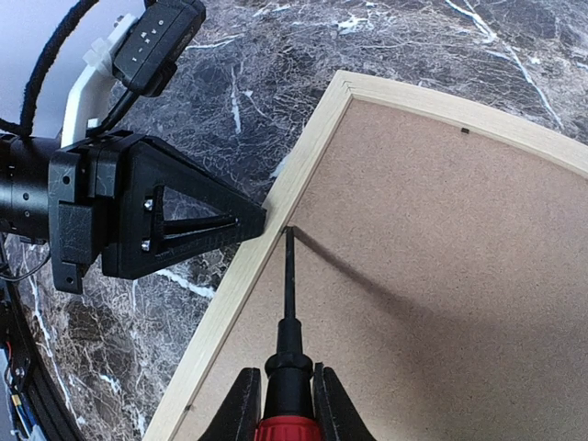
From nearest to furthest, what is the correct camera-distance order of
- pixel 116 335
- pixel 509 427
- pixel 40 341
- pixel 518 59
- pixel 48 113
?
pixel 509 427, pixel 518 59, pixel 116 335, pixel 40 341, pixel 48 113

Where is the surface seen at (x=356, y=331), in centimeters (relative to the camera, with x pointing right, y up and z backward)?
(3.5, -5.5, -14.9)

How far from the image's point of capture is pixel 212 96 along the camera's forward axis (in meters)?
0.270

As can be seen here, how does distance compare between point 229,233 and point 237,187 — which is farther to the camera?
point 237,187

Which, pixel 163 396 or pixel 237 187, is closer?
pixel 163 396

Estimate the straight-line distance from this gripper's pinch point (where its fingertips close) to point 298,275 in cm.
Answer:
8.0

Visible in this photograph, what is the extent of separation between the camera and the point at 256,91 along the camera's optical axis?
0.250m

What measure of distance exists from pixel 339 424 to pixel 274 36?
308 millimetres

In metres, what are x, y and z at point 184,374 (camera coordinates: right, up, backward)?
(-0.064, -0.097, -0.176)

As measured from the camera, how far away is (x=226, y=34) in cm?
30.1

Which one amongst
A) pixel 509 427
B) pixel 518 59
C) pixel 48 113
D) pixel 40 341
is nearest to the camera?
pixel 509 427

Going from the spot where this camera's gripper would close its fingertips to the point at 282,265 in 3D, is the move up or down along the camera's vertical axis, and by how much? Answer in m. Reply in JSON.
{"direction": "up", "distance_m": 0.026}

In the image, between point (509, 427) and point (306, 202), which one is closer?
point (509, 427)

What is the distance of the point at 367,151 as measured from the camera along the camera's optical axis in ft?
0.589

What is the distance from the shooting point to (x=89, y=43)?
39.5 centimetres

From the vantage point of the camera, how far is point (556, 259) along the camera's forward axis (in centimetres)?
11.8

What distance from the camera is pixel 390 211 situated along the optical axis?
16.3 cm

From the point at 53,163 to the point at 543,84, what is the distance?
29.2 centimetres

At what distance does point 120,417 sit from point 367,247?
0.774ft

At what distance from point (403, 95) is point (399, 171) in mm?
54

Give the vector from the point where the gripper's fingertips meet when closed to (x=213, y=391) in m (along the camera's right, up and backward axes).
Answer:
(-0.044, -0.051, -0.074)

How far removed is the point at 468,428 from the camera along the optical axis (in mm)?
112

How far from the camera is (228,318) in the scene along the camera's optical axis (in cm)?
17.8

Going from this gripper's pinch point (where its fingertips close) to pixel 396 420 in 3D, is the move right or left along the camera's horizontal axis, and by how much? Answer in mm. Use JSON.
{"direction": "right", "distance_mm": 54}

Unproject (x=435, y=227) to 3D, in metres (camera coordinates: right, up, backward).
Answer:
(0.077, -0.003, -0.151)

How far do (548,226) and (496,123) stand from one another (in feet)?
0.215

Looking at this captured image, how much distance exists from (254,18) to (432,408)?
36.8 centimetres
